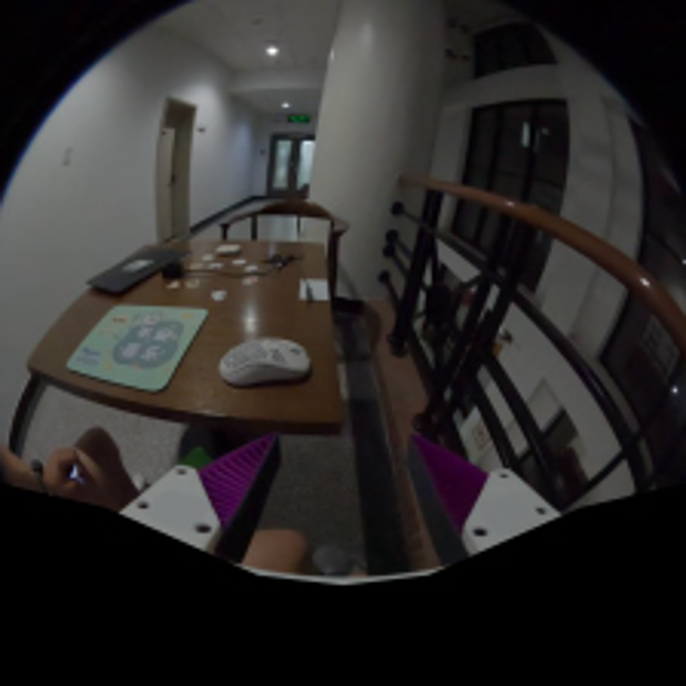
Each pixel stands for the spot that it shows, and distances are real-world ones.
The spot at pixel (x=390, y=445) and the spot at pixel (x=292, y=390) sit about 1.0 metres from each other.
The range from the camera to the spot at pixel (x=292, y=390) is 0.3 metres.
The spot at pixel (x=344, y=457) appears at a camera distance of 1.2 metres.
